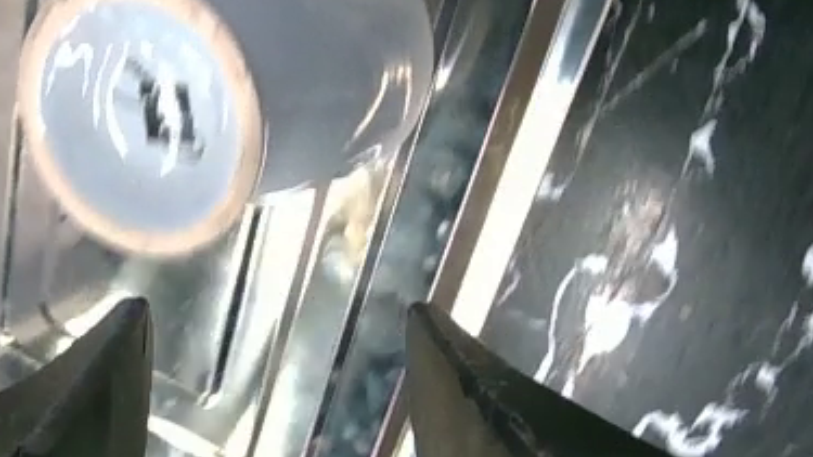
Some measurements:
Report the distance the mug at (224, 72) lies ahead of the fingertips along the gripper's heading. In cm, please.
5.4
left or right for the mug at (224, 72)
left
